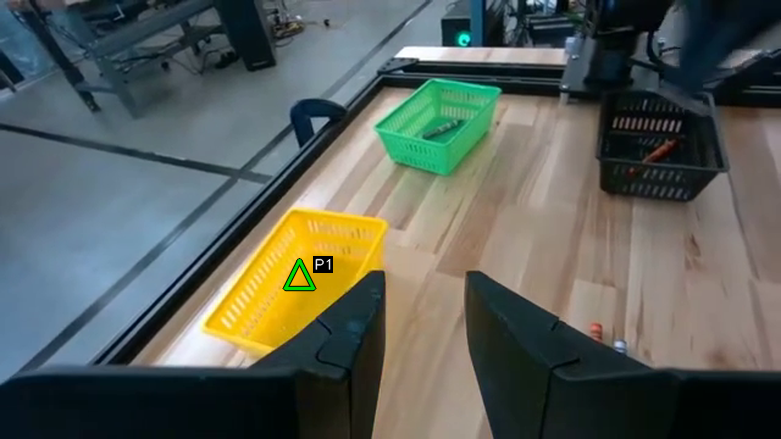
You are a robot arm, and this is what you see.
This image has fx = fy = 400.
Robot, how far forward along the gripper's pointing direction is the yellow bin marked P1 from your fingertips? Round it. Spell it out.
eleven inches
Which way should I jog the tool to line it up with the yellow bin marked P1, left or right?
left
